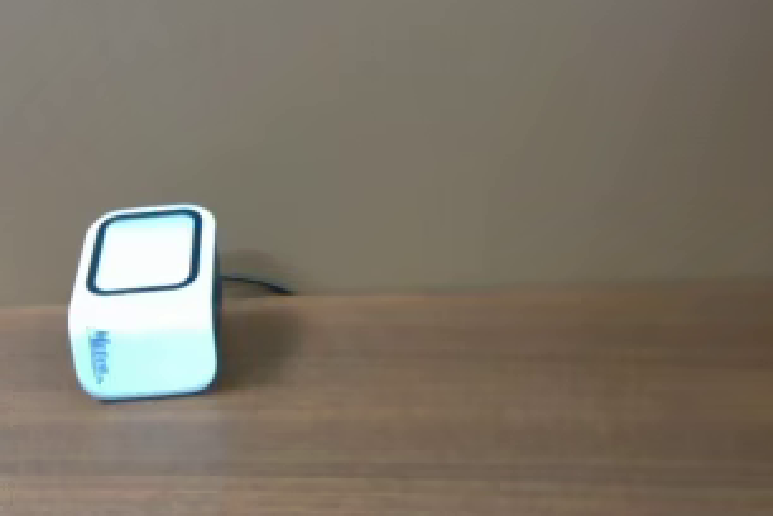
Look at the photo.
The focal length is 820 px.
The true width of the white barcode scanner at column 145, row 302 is 9.4 cm.
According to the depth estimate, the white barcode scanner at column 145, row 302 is 50.5 cm from the camera.
